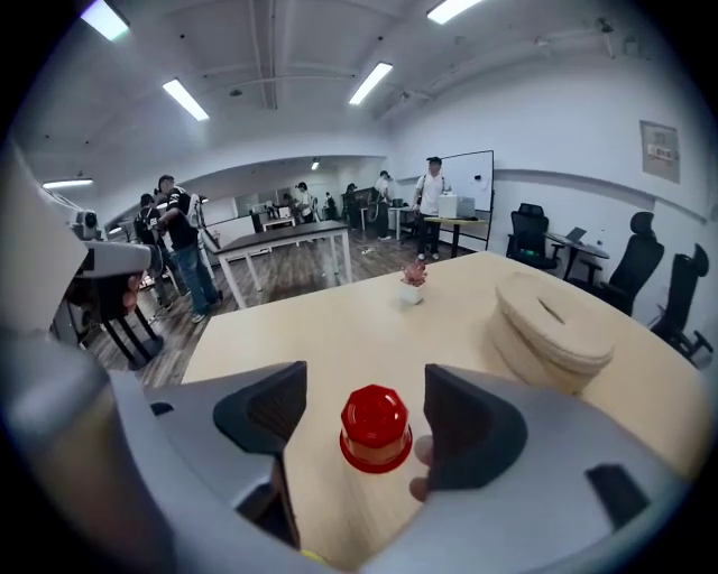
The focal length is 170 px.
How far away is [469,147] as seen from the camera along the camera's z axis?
2.010 meters

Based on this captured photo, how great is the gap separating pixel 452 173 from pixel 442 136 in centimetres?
86.8

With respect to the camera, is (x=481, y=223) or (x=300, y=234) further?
(x=481, y=223)

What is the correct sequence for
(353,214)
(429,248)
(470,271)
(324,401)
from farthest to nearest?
(353,214) → (429,248) → (470,271) → (324,401)

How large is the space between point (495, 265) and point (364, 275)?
184.9 centimetres

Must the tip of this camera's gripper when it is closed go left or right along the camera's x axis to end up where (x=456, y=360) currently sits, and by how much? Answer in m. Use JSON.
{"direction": "right", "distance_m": 0.138}

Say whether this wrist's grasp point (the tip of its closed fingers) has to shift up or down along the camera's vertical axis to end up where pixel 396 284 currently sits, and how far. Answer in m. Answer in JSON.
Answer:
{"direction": "up", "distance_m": 0.049}

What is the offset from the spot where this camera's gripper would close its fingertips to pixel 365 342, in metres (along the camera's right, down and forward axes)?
(0.008, 0.043, 0.156)

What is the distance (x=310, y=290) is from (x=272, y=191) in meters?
3.832

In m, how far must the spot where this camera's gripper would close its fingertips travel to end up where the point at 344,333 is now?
0.182

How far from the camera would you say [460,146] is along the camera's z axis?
2139mm

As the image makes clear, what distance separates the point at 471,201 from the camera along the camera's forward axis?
5.550ft

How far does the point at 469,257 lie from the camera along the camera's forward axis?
0.584 m

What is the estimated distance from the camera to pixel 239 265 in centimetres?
321.5

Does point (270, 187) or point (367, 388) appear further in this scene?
point (270, 187)

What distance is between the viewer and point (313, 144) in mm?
3094

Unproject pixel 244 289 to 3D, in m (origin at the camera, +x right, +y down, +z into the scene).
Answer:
(-1.738, 0.102, 2.133)

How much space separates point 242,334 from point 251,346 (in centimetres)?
5.0

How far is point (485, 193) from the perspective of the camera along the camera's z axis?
6.436ft

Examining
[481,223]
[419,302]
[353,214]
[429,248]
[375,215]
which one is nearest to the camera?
[419,302]

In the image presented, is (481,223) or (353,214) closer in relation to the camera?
(481,223)

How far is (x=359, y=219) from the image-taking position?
527.1cm

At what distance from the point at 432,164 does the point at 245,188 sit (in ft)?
15.016

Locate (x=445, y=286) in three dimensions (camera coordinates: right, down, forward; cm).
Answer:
(20.4, 0.9, 40.1)

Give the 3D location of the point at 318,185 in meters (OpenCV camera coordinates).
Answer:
(-1.369, -2.852, 4.466)

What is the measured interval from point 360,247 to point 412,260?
1.297 meters

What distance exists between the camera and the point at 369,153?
3.630 m
